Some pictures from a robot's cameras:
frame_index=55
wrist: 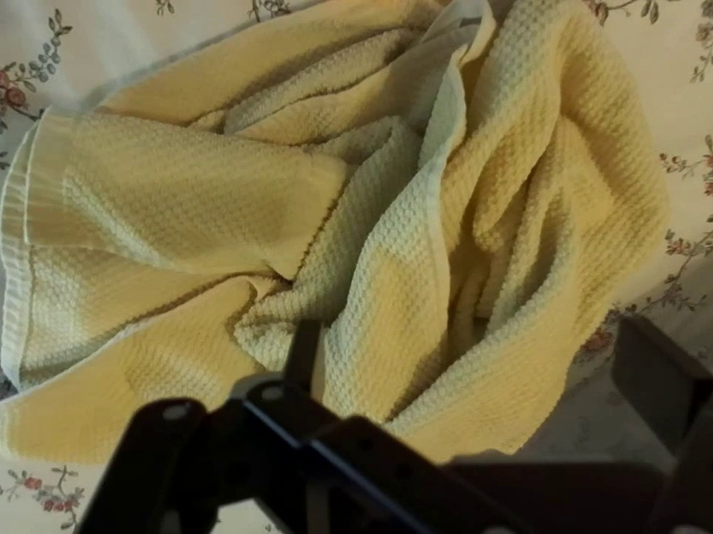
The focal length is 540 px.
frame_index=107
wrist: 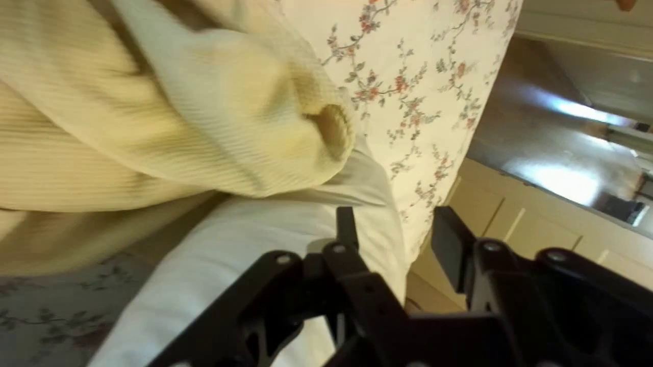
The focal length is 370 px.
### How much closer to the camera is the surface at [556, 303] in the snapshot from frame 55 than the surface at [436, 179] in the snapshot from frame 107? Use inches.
16.8 inches.

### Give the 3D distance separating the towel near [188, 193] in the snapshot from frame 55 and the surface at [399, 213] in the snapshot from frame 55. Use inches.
4.0 inches.

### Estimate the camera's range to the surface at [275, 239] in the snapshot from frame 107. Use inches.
12.1 inches.

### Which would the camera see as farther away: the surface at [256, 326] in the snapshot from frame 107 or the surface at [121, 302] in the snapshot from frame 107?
The surface at [121, 302] in the snapshot from frame 107.

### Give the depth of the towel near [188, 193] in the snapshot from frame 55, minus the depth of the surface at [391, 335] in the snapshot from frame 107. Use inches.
7.2 inches.

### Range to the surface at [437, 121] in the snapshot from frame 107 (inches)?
24.2 inches.

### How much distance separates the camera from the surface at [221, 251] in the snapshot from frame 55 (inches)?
11.2 inches.

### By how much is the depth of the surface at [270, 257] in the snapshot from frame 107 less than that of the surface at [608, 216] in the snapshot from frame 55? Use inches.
7.5 inches.

